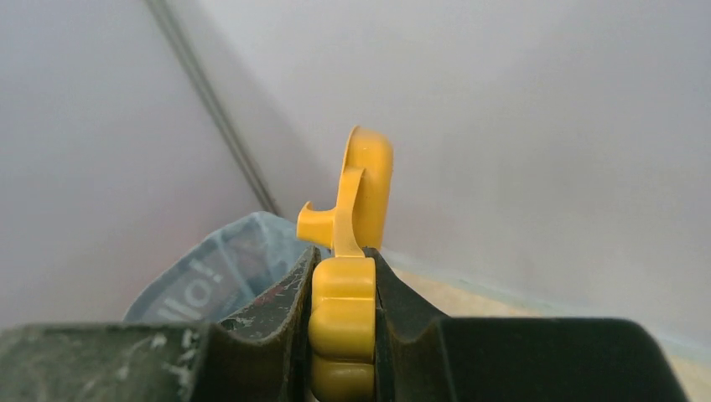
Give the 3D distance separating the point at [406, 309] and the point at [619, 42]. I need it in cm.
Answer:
42.0cm
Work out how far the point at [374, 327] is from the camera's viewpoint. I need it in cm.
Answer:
9.4cm
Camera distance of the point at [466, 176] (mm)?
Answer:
578mm
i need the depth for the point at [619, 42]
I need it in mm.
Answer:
362mm
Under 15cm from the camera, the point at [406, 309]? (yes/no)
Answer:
yes
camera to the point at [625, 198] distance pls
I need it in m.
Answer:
0.450m
